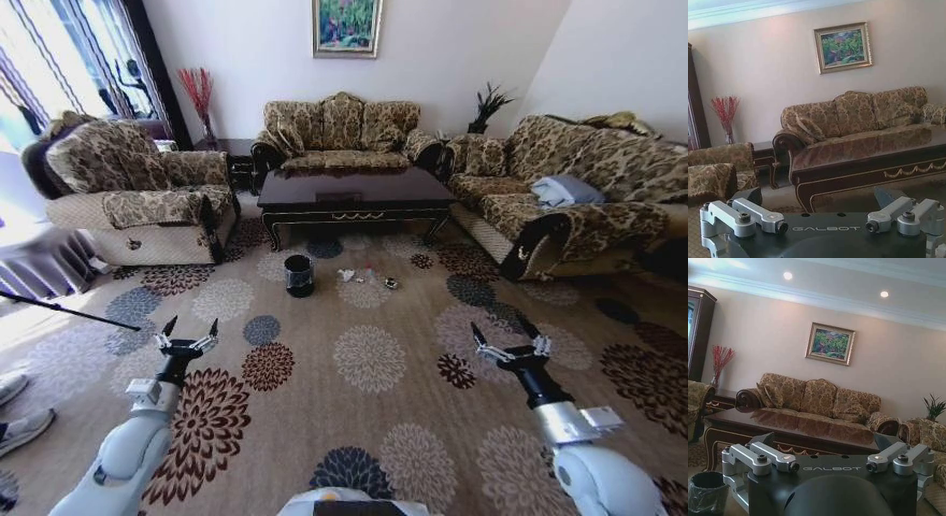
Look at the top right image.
Which is at less depth: the surface at <874, 121> or the surface at <897, 141>? Should be the surface at <897, 141>.
how far away is the surface at <943, 80> from the camera in this shot
Answer in cm. 380 centimetres from the camera.
Measure the straight-line distance from the surface at <924, 64> to the surface at <943, 80>. Answer in cm. Looks like 38 centimetres.
In this photo, does the surface at <707, 42> lie less than 200 centimetres from the point the shot was taken from? nope
From where this photo was taken, how far away is the surface at <927, 190>, in cm? The depth is 221 centimetres.
Not the pixel distance, the real one: how far is the surface at <874, 121> from the surface at <707, 42>, in cm? Straight line: 264 centimetres.
Give the depth of the surface at <928, 106> relative to the camera. Answer in cm. I'd say 331 centimetres.
How far away from the viewer does the surface at <924, 64> sit, in cm? It's roughly 376 centimetres from the lens.
